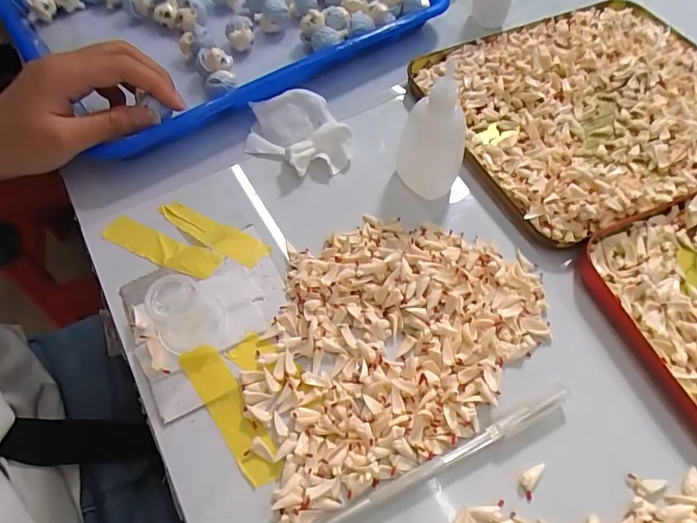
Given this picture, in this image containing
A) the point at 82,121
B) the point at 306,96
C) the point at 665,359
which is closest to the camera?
the point at 665,359

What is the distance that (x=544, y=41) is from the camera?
1.239 feet

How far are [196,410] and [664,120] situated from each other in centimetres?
38.5

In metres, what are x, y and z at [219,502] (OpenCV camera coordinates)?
(-0.063, 0.117, 0.216)

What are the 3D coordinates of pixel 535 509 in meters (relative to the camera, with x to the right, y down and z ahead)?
(0.091, 0.121, 0.216)

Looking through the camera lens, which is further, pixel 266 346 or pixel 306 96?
pixel 306 96

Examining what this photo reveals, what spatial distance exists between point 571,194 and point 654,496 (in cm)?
17.5

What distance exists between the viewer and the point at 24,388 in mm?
359

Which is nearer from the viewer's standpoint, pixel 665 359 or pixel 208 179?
pixel 665 359

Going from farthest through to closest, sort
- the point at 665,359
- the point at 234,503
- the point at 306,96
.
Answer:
1. the point at 306,96
2. the point at 665,359
3. the point at 234,503

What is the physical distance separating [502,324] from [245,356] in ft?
0.49

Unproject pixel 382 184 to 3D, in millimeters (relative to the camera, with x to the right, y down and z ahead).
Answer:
(25, -56, 322)

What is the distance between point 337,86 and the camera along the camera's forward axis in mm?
375

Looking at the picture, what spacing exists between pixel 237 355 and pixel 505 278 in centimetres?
16.5

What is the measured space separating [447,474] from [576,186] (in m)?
0.20

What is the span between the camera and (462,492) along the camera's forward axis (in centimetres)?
22.1

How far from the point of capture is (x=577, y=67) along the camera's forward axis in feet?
1.20

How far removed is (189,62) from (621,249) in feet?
1.16

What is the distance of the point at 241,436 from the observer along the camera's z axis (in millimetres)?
231

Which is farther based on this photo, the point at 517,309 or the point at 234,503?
the point at 517,309

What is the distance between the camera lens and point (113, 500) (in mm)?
351

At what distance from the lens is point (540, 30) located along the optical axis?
1.261 ft

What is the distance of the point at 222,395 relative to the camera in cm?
23.9
